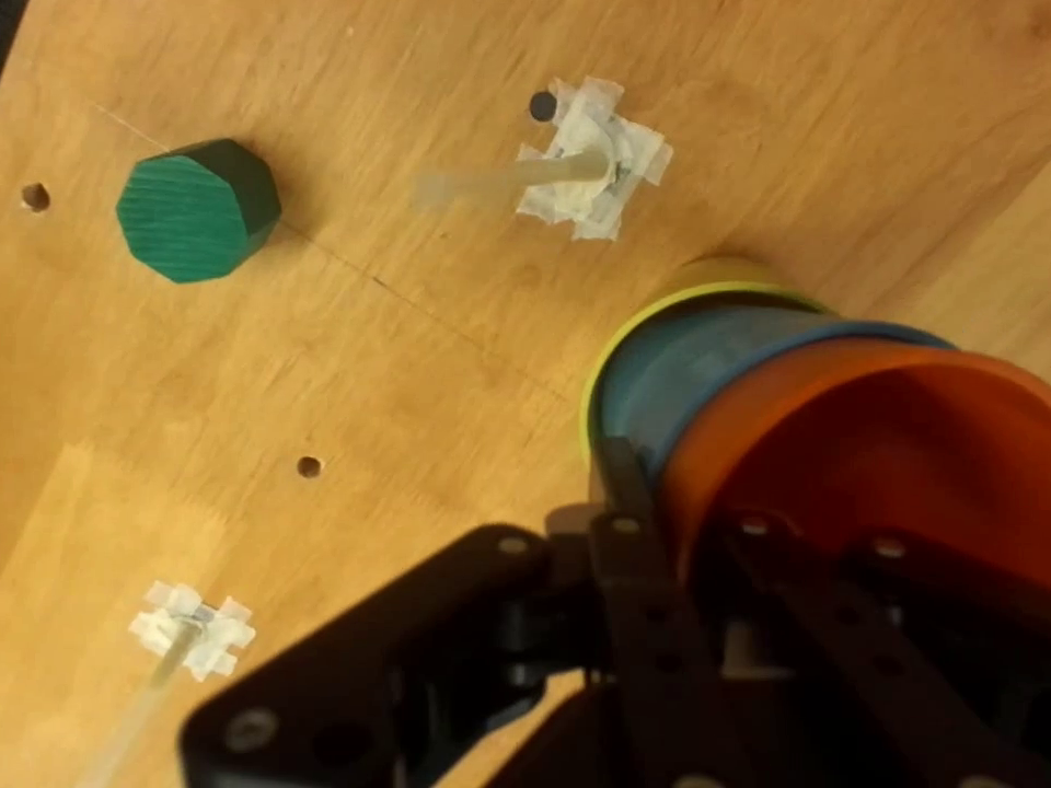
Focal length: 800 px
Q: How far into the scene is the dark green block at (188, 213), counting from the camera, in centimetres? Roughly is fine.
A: Roughly 24 centimetres.
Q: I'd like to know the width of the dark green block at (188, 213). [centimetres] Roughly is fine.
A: Around 5 centimetres, I'd say.
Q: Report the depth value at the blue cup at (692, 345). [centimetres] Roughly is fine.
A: 18 centimetres from the camera.
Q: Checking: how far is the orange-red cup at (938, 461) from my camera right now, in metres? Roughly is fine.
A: Approximately 0.18 metres.
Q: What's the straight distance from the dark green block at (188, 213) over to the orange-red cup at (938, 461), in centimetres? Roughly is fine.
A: 21 centimetres
